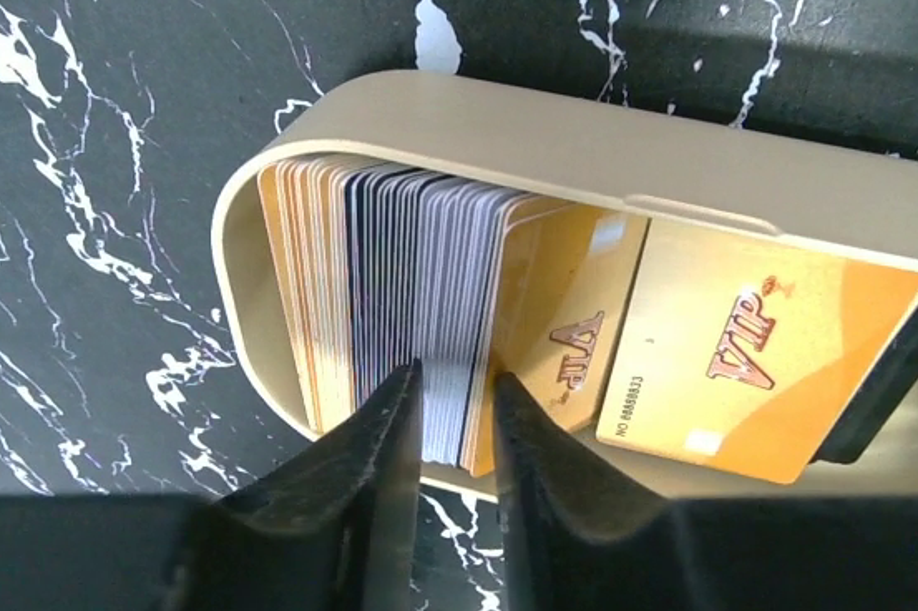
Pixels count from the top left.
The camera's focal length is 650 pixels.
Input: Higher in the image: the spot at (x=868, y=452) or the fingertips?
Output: the fingertips
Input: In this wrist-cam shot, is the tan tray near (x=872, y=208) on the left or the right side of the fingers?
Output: right
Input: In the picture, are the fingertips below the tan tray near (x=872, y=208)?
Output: yes
